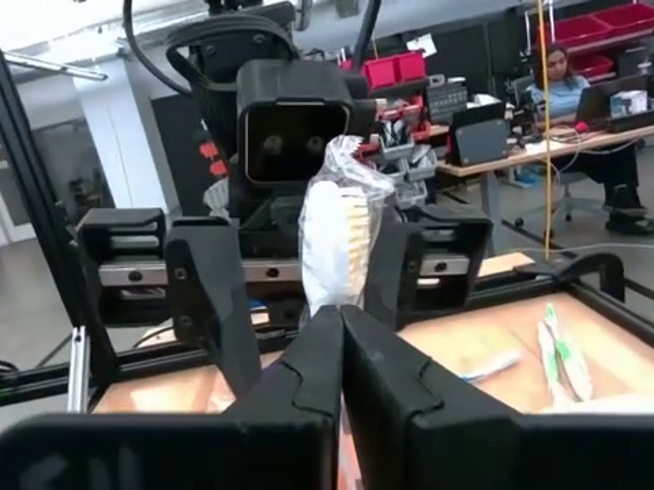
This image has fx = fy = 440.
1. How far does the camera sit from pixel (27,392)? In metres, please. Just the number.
0.676
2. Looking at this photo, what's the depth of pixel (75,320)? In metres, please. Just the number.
0.636
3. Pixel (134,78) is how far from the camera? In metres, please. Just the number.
4.698
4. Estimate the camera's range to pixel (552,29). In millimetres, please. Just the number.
4307
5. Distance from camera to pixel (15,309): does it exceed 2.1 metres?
Yes.
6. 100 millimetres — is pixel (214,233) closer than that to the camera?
No.
